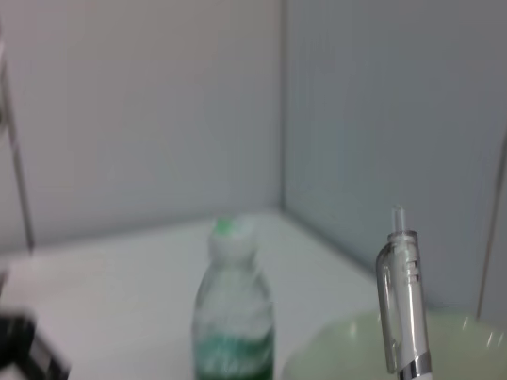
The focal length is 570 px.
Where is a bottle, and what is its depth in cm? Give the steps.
Location: (233, 322)
Edge pixels: (192, 335), (273, 335)
Size in pixels = 273 - 192 = 81 px
Actual size ≈ 5.6 cm
Depth = focal length × actual size / size in pixels = 570 × 5.6 / 81 = 39.4 cm
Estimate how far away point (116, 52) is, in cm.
72.9
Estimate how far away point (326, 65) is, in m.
0.727
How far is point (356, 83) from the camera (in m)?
0.677
